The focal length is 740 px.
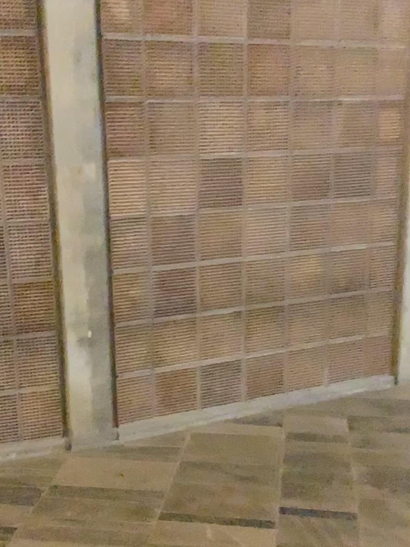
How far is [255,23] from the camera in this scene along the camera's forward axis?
11.4 ft

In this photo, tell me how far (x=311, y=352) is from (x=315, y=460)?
0.82 m

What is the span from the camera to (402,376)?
424 centimetres

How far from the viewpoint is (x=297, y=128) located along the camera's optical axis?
3685mm

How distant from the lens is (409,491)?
2.98m

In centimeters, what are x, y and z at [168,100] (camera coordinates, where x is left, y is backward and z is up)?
(16, -336, 77)

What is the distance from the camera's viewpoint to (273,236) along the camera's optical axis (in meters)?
3.74

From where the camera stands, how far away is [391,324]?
4.17 m

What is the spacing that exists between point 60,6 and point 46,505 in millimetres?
2019

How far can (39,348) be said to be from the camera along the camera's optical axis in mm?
3299

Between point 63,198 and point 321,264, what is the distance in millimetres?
1431

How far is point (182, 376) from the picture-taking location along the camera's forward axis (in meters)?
3.65

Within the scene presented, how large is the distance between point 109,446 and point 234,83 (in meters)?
1.80

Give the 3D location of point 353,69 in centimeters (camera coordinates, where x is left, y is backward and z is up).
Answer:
(-74, -376, 102)

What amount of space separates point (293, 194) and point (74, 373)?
1.40 m

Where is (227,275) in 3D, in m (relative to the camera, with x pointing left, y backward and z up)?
(-0.11, -3.66, -0.01)

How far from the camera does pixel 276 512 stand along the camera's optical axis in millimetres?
2825

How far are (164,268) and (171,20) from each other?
43.6 inches
